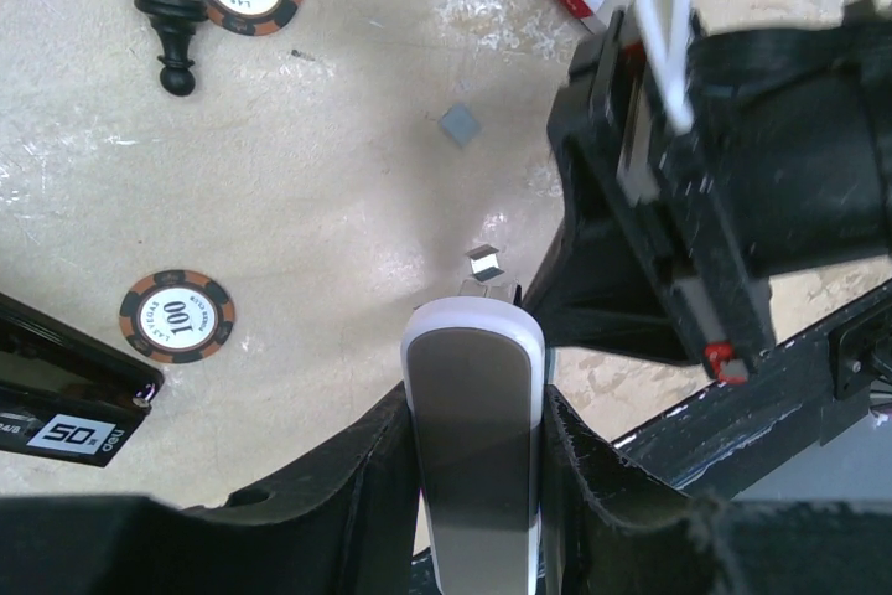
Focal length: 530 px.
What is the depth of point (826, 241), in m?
0.129
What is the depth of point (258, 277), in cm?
22.6
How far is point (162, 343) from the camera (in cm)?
21.4
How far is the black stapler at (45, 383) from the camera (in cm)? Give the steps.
True span ~ 4.8 cm
Opposite edges: (13, 451), (72, 327)
Span in the image = sqrt((72 - 13)**2 + (451 - 327)**2) = 137 px
Depth = focal length * true span / span in the image = 530 * 4.8 / 137 = 18.6 cm
